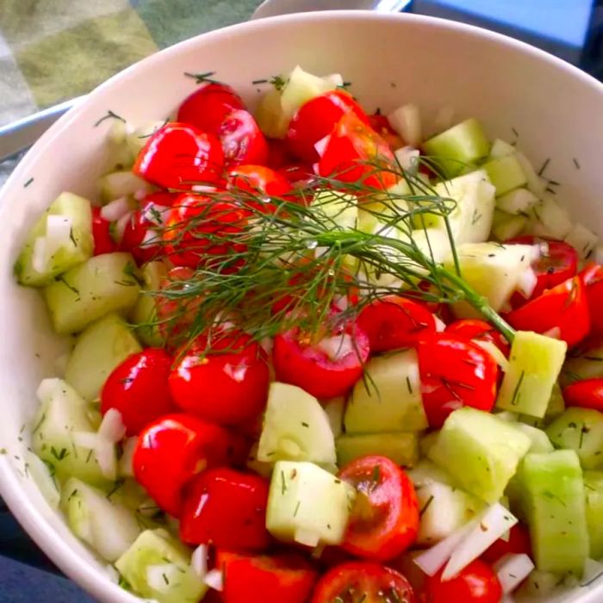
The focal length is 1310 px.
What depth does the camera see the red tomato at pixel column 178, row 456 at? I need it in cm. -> Somewhere near 31.6 centimetres.
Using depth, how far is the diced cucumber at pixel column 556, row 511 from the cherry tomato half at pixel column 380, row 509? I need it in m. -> I get 0.042 metres.
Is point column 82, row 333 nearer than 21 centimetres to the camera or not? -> No.
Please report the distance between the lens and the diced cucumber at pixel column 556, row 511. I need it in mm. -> The camera is 311 millimetres from the diced cucumber at pixel column 556, row 511.
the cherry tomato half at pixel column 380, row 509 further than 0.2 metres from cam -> Yes.
